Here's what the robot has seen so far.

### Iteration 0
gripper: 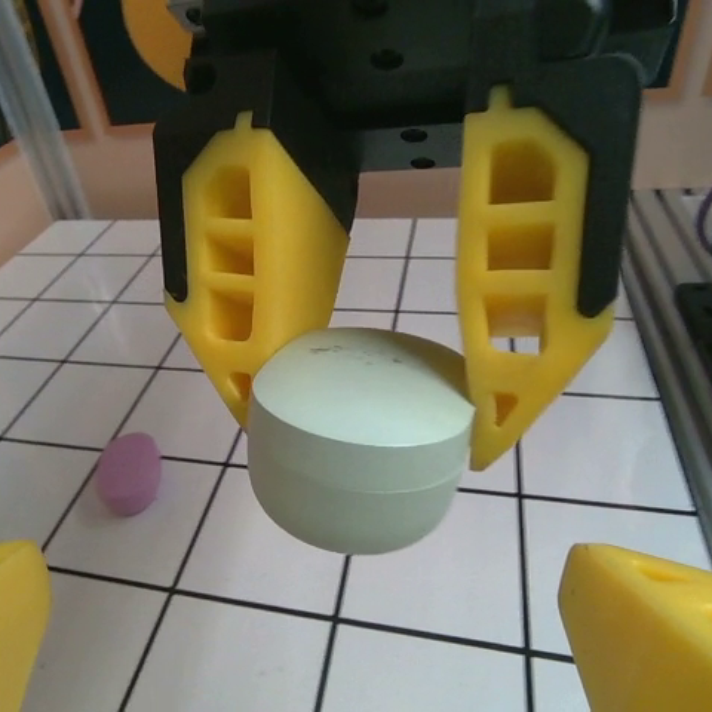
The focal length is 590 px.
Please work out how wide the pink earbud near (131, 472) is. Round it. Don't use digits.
two inches

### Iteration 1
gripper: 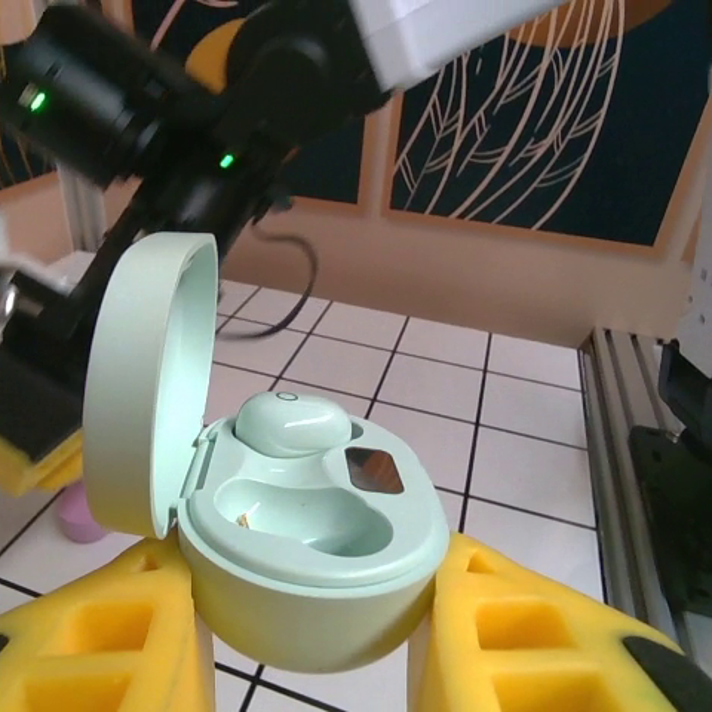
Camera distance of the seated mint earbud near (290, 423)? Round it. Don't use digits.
four inches

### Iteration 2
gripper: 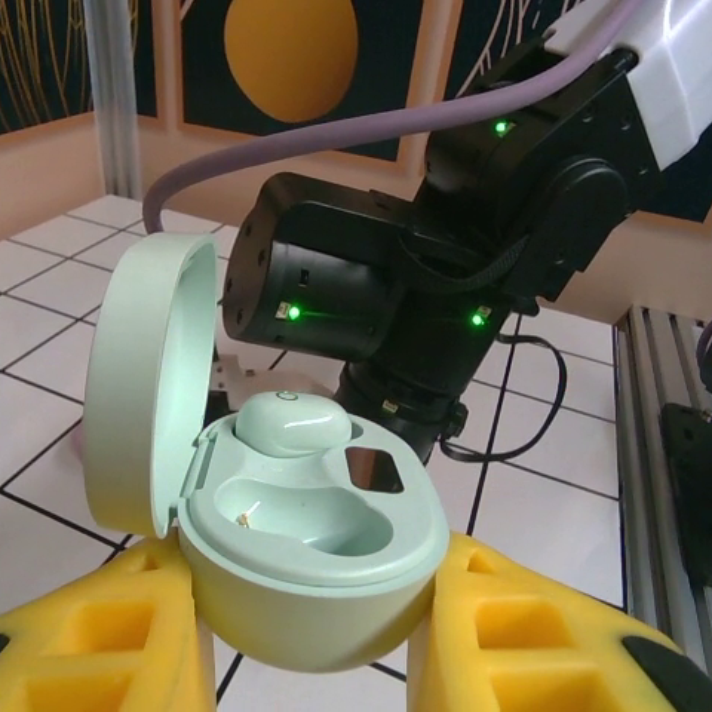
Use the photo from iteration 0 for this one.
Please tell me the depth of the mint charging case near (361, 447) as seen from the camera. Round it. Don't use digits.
three inches
